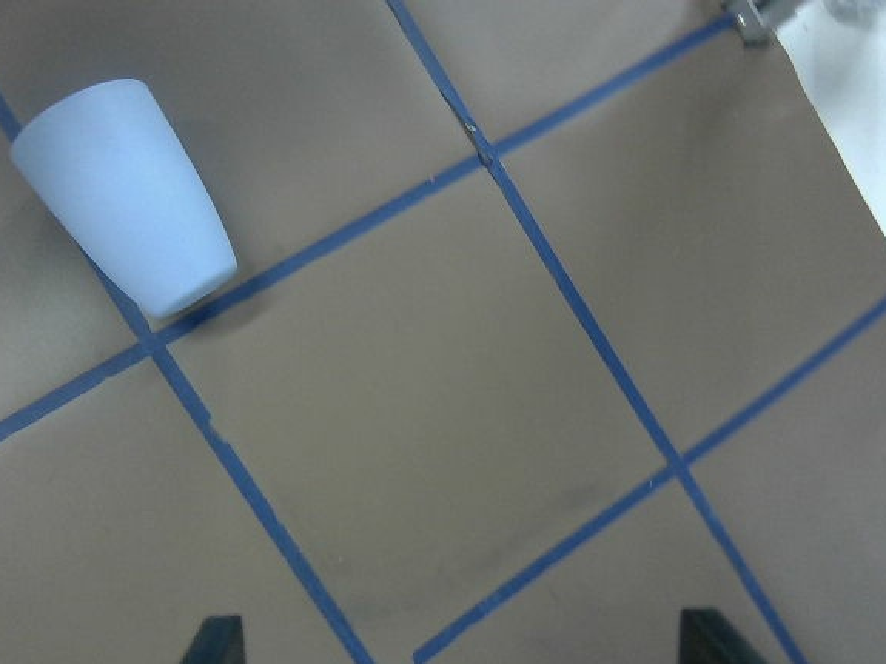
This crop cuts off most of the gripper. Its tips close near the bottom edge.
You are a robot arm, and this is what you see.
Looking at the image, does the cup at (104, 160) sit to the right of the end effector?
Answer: No
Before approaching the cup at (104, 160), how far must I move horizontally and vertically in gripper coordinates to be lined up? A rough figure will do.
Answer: Left: 16 centimetres / up: 14 centimetres
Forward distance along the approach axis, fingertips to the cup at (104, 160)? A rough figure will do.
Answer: Approximately 20 centimetres
